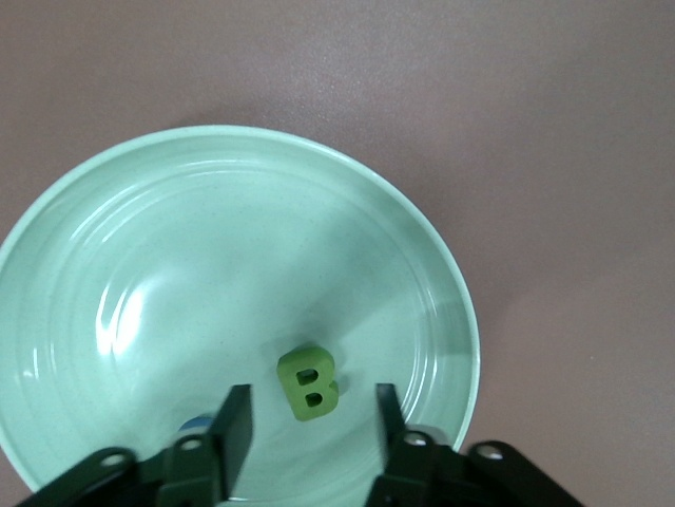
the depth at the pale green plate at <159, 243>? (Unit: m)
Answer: 0.170 meters
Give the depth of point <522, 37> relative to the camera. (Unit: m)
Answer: 0.161 meters
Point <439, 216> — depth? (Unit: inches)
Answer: 7.0 inches
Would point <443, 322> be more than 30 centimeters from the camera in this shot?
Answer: no
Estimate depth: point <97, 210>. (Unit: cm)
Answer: 15.8 centimeters
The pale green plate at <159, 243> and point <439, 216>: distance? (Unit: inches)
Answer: 4.7 inches
